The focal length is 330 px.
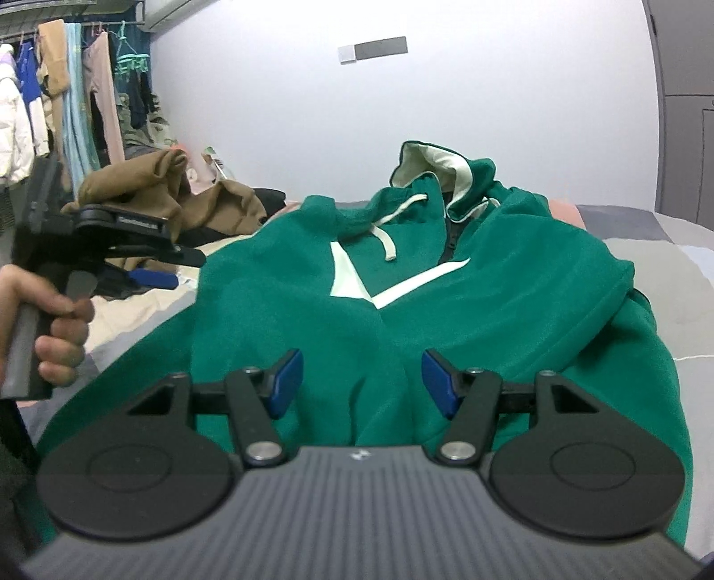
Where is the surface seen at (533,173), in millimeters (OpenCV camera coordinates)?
(830, -463, 1349)

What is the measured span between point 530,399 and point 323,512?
2.70 inches

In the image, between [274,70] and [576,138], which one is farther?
[274,70]

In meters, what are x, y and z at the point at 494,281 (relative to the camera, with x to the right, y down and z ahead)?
(0.138, 0.011, 0.315)

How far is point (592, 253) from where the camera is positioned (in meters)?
0.252

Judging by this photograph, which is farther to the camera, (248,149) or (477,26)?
(248,149)

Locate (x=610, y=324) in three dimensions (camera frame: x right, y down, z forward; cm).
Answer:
(20.0, 4.3, 20.0)

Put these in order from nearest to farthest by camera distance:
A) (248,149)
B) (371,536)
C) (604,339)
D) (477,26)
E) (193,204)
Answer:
1. (371,536)
2. (604,339)
3. (193,204)
4. (477,26)
5. (248,149)

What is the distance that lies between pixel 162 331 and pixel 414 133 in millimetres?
1452

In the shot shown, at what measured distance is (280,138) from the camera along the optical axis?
5.545 feet

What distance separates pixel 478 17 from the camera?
1.091 meters

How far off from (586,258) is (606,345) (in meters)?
0.090

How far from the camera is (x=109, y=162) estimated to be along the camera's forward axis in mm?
1327

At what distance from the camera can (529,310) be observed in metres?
0.251

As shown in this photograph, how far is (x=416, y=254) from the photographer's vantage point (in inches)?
16.96

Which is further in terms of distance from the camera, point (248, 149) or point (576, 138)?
point (248, 149)

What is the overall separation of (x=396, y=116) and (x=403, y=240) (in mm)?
1203

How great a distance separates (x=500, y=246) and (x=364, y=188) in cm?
139.7

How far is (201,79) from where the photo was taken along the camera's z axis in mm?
1659

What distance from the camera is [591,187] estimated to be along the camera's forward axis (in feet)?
4.135

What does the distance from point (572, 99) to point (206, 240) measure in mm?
1572

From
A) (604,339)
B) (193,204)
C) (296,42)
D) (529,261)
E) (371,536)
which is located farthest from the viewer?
(296,42)

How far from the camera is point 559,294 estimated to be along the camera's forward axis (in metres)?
0.236
